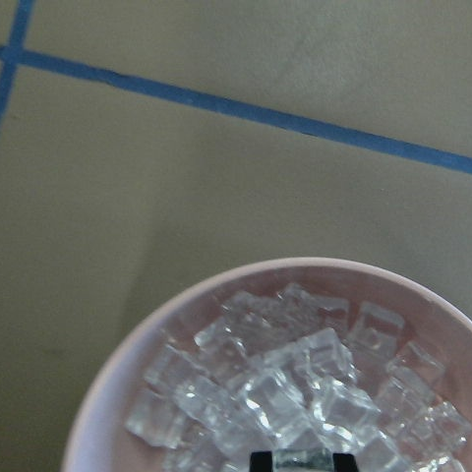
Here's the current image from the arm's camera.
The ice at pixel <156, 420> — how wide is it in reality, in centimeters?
2.9 cm
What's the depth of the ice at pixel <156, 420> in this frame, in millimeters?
230 mm
